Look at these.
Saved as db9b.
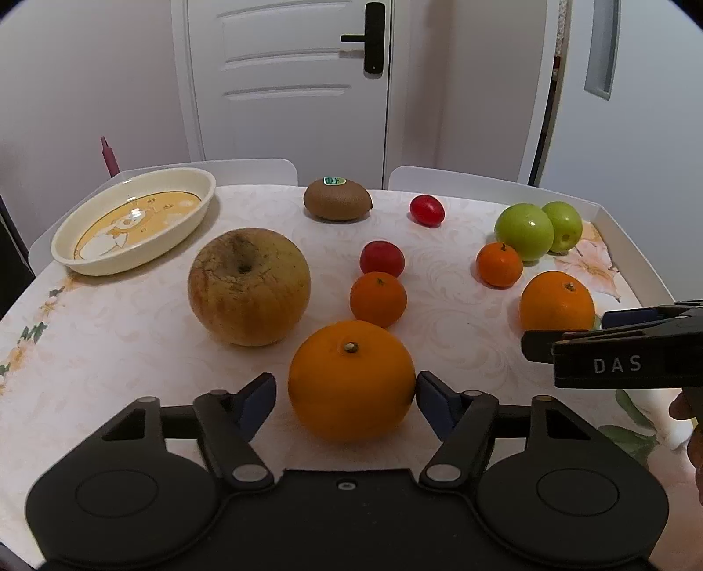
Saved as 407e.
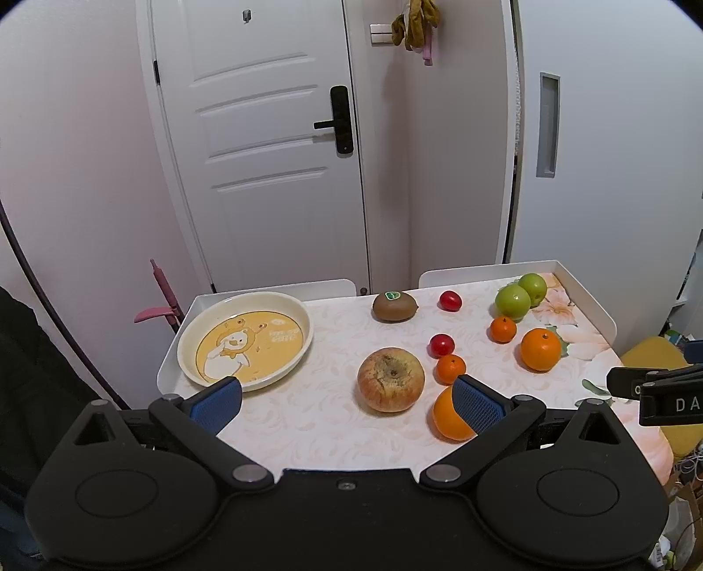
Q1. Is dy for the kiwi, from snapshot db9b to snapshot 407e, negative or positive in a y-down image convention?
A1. Positive.

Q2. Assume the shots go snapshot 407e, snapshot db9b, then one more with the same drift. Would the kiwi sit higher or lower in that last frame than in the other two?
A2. Higher.

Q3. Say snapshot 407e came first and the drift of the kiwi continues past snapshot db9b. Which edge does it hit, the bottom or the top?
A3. The top.

